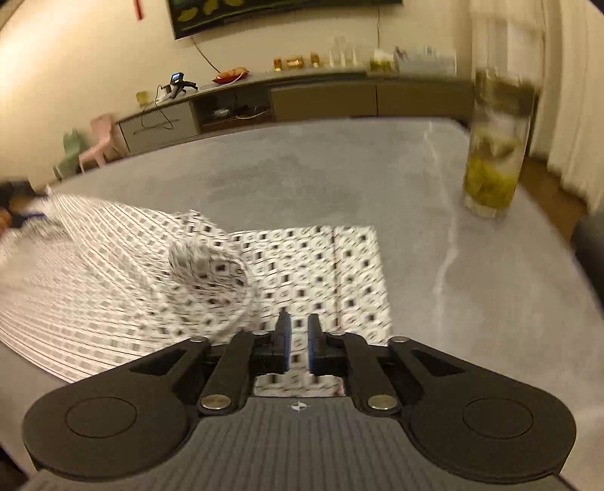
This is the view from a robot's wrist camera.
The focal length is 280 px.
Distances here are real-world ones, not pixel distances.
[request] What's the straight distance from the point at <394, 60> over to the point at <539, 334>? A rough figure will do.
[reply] Around 2042 mm.
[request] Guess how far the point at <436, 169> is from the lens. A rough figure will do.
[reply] Around 359 mm.
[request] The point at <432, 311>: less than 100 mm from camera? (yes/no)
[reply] No.
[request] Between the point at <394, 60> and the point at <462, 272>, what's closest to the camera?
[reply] The point at <462, 272>.
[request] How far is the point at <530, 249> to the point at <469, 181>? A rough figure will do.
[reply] Around 104 mm.
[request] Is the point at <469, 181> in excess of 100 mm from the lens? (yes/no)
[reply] Yes.
